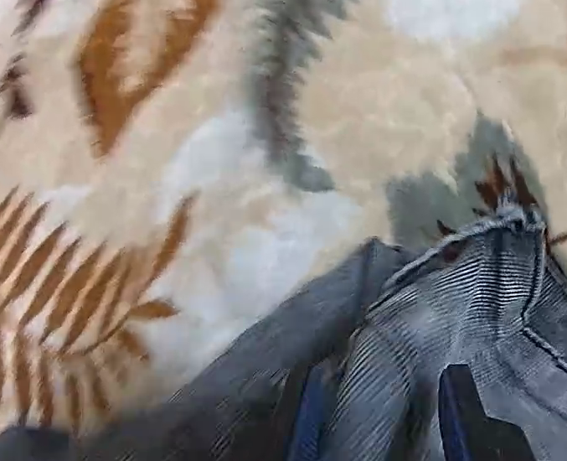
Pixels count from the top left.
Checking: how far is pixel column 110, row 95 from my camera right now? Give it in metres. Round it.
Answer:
The distance between the lens and pixel column 110, row 95 is 0.29 metres.
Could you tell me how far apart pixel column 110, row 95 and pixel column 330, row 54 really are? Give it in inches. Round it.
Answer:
As the crow flies, pixel column 110, row 95 to pixel column 330, row 54 is 5 inches.
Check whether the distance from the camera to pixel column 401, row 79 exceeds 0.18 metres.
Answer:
Yes
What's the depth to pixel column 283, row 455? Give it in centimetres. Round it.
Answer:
The estimated depth of pixel column 283, row 455 from the camera is 9 centimetres.
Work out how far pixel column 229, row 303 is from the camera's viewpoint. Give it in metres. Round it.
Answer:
Pixel column 229, row 303 lies at roughly 0.22 metres from the camera.
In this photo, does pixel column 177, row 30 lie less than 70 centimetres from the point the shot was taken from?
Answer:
Yes
